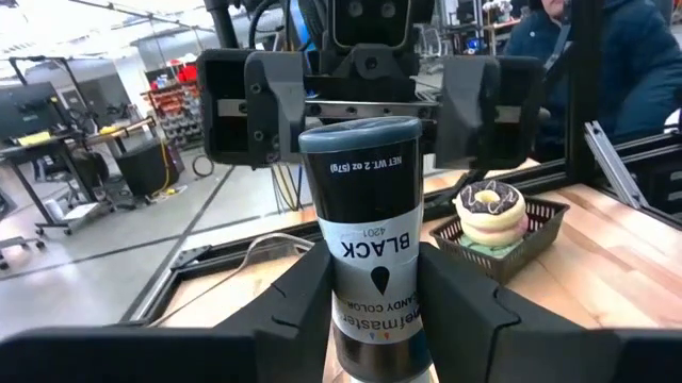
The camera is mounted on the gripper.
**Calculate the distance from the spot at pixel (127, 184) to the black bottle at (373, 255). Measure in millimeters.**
Estimated: 4558 millimeters.

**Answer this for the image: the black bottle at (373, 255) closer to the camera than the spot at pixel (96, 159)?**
Yes

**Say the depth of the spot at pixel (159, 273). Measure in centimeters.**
The spot at pixel (159, 273) sits about 243.5 centimeters away.

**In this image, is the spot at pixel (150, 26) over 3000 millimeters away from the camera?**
Yes

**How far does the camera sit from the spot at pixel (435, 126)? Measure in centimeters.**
I'd say 19.7 centimeters.

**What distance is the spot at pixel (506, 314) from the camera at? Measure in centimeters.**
6.2 centimeters, roughly.

